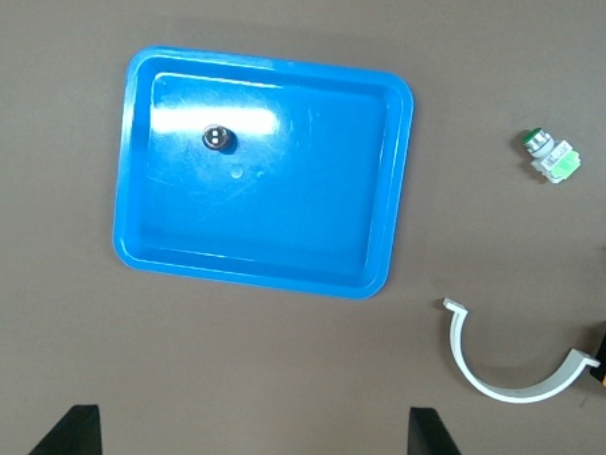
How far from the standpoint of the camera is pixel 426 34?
2.014 ft

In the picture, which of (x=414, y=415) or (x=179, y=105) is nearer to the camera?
(x=414, y=415)

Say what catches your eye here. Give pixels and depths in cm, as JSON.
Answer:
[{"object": "blue tray", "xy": [384, 181], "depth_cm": 61.6}]

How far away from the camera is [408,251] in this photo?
2.102 ft

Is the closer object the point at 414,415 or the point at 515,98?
the point at 414,415

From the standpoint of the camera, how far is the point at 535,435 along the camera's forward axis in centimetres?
66.0

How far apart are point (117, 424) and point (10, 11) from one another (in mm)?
536

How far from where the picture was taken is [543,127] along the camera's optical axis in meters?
0.621

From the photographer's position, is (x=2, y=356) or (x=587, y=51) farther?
(x=2, y=356)

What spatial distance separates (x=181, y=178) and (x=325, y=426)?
364 millimetres

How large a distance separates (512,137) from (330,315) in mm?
304

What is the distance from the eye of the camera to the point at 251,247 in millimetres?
644

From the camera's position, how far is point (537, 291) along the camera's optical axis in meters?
0.642

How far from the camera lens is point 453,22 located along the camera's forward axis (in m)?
0.612

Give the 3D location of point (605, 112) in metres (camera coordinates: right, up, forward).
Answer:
(0.352, 0.134, 0.618)

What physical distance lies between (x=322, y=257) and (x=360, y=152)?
135 mm

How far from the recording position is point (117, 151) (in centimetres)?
63.7

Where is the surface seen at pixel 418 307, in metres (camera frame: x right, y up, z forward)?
(0.142, -0.099, 0.648)
